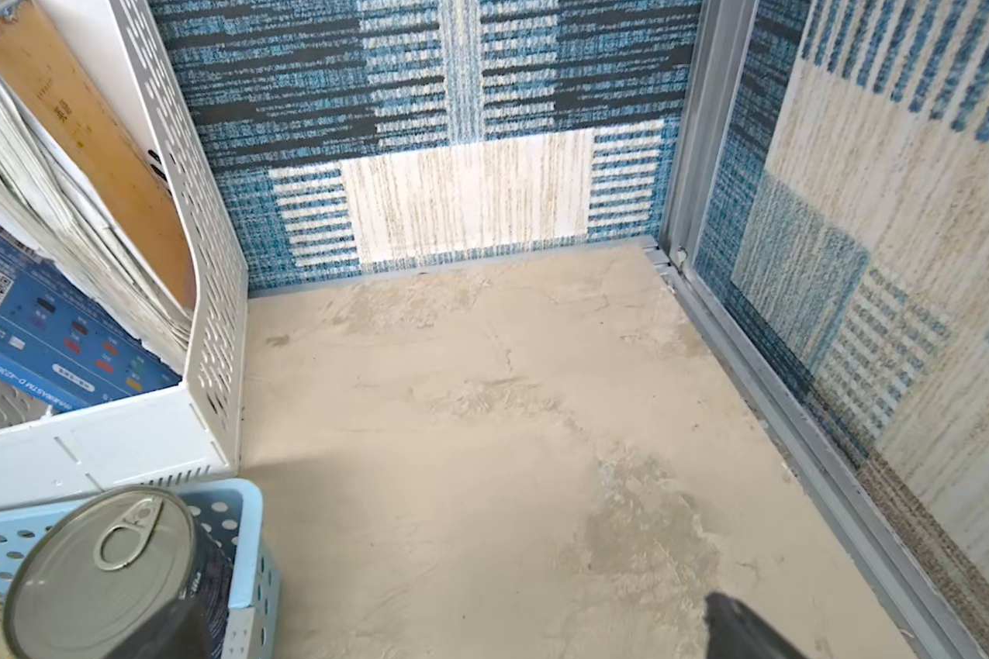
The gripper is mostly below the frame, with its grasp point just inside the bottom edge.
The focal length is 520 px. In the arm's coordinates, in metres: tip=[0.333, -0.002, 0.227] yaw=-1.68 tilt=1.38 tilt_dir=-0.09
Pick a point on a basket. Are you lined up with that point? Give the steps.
Basket: pixel (232, 646)
Going straight down, the gripper lands: below the image
Offset right in the image ≈ -0.105 m
Offset up in the image ≈ 0.055 m
Image right, in the arm's axes = (cos(yaw), sin(yaw)) = (cos(-1.68), sin(-1.68)) = (-0.109, -0.994)
Image up, in the arm's axes = (-sin(yaw), cos(yaw)) = (0.994, -0.109)
Move = offset right · image right + offset up · image up = -0.105 · (-0.109, -0.994) + 0.055 · (0.994, -0.109) = (0.066, 0.098) m
Target = tip + move = (0.333, -0.002) + (0.066, 0.098) = (0.399, 0.096) m
Length of the move = √(0.066² + 0.098²) = 0.118 m
Lined up (within 0.02 m)? 0.118 ≥ 0.02, so no
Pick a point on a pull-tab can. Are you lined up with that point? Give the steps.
Pull-tab can: pixel (95, 577)
Going straight down, the gripper lands: below the image
Offset right in the image ≈ -0.162 m
Offset up in the image ≈ 0.072 m
Image right, in the arm's axes = (cos(yaw), sin(yaw)) = (cos(-1.68), sin(-1.68)) = (-0.109, -0.994)
Image up, in the arm's axes = (-sin(yaw), cos(yaw)) = (0.994, -0.109)
Move = offset right · image right + offset up · image up = -0.162 · (-0.109, -0.994) + 0.072 · (0.994, -0.109) = (0.089, 0.153) m
Target = tip + move = (0.333, -0.002) + (0.089, 0.153) = (0.422, 0.151) m
Length of the move = √(0.089² + 0.153²) = 0.177 m
Lined up (within 0.02 m)? 0.177 ≥ 0.02, so no
